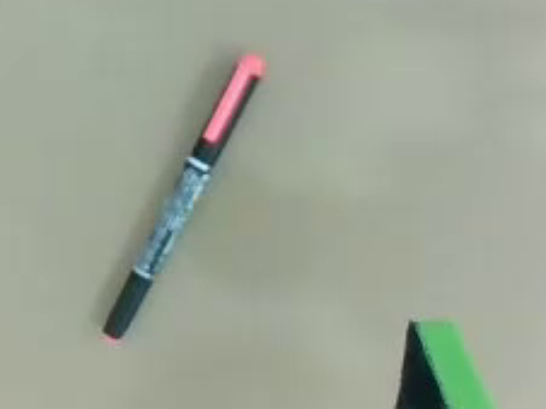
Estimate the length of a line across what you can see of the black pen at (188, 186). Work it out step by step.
Actual span ≈ 13.4 cm
Edge pixels: (111, 336), (256, 57)
Apparent span = √((256 − 111)² + (336 − 57)²) = 314 px
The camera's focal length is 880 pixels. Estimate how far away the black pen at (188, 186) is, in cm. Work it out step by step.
Distance from the camera = focal length × actual span ÷ apparent span = 880 × 13.4 ÷ 314 = 37.6 cm
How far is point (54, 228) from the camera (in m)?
0.375
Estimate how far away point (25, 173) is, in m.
0.373
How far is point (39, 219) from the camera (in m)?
0.375
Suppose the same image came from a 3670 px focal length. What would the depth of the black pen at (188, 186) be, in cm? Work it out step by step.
Distance from the camera = focal length × actual span ÷ apparent span = 3670 × 13.4 ÷ 314 = 156.6 cm
